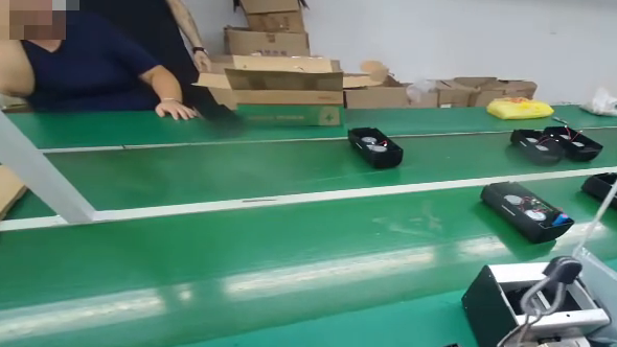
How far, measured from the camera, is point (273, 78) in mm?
1148

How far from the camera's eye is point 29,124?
5.148ft

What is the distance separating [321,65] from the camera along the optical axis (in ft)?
4.496

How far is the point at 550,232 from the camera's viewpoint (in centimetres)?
61.8

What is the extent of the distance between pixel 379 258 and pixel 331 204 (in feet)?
0.695

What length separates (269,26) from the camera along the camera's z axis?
8.812 feet

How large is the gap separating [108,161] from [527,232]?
4.033 ft

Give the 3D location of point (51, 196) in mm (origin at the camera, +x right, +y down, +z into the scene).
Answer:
(-467, 75, 775)

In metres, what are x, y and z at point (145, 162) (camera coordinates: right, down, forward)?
(-0.466, -0.021, 1.200)

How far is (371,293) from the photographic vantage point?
1.732ft

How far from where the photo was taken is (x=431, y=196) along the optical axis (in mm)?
758

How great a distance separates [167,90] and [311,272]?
3.976 ft

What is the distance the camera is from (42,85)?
160.0 cm

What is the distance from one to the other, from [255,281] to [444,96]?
3.012 meters

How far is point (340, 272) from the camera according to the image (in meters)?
0.591

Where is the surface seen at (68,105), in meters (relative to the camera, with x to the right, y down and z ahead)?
(-0.807, -0.277, 1.554)
